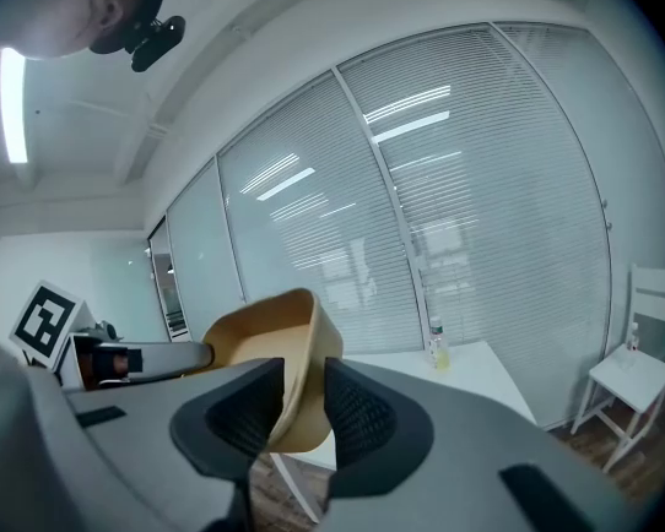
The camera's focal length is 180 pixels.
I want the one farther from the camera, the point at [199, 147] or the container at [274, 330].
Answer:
The point at [199, 147].
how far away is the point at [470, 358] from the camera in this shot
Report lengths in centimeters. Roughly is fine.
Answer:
About 60 cm.
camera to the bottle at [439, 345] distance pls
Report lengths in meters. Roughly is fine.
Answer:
About 0.60 m.
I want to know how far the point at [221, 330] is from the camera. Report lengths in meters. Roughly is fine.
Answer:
About 0.16 m.
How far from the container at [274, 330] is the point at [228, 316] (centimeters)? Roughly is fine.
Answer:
About 5 cm.
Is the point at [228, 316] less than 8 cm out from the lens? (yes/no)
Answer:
No.
